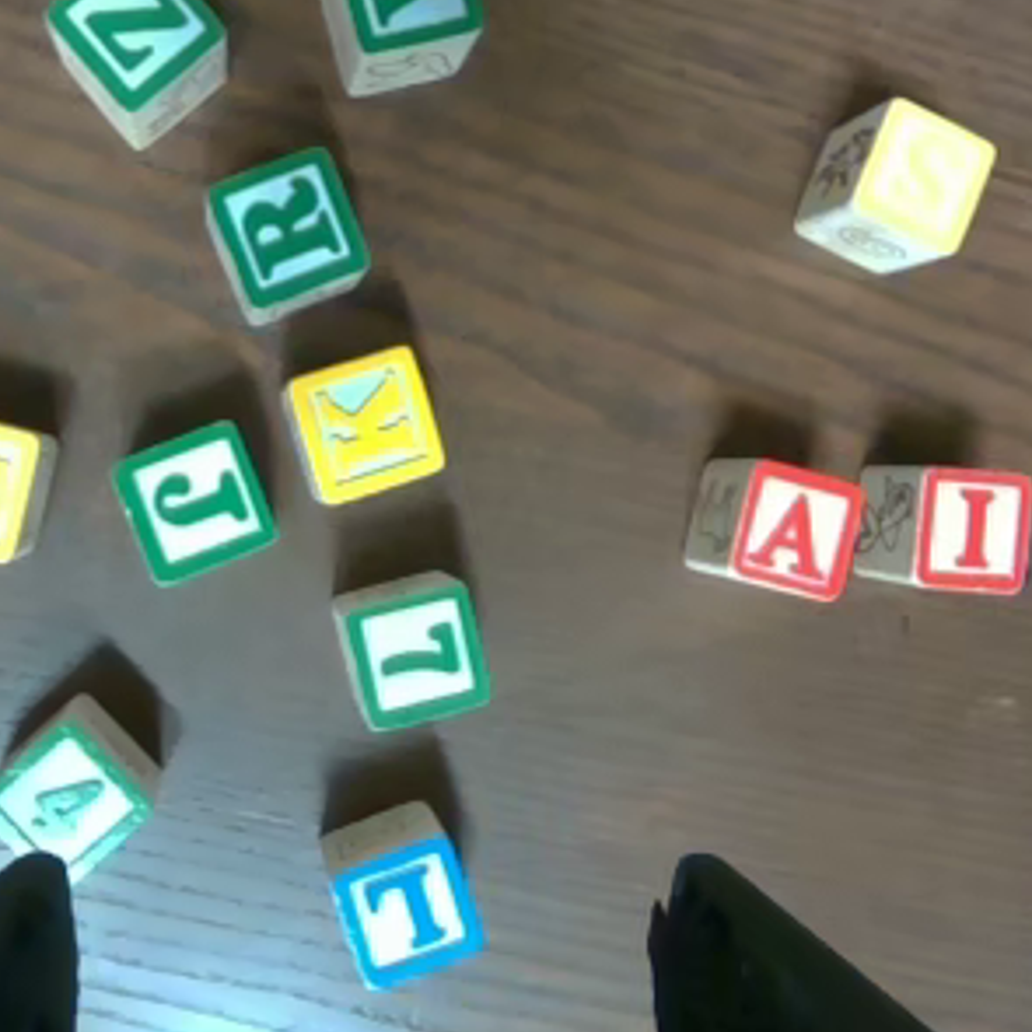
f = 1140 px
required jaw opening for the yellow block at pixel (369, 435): 30 millimetres
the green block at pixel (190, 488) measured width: 30 millimetres
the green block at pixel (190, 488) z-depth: 256 millimetres
